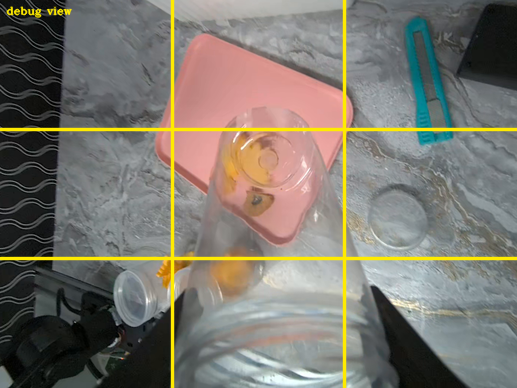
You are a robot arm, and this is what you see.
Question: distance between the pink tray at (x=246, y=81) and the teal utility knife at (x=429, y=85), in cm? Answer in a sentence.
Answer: The distance of the pink tray at (x=246, y=81) from the teal utility knife at (x=429, y=85) is about 25.3 cm.

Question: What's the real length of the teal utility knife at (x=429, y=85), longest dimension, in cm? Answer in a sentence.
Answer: In the real world, the longest dimension of the teal utility knife at (x=429, y=85) is about 14.3 cm.

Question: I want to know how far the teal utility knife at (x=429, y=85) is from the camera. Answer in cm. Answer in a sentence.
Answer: The distance from the camera to the teal utility knife at (x=429, y=85) is 29.0 cm.

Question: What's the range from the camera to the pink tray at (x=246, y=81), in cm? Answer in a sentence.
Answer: The camera is separated from the pink tray at (x=246, y=81) by 39.4 cm.

